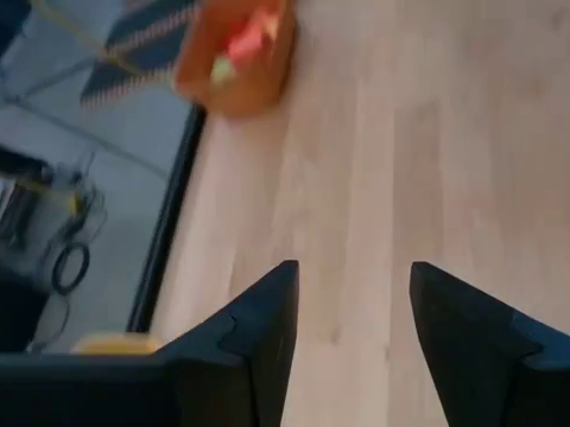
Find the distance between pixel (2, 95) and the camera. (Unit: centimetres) Roughly 438.2 centimeters.
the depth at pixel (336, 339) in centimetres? Estimated at 34.1 centimeters.
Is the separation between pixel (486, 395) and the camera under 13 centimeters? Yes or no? yes
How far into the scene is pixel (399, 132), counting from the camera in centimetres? Looks like 39.6 centimeters.
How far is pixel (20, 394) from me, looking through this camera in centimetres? Maybe 3.7 centimeters.
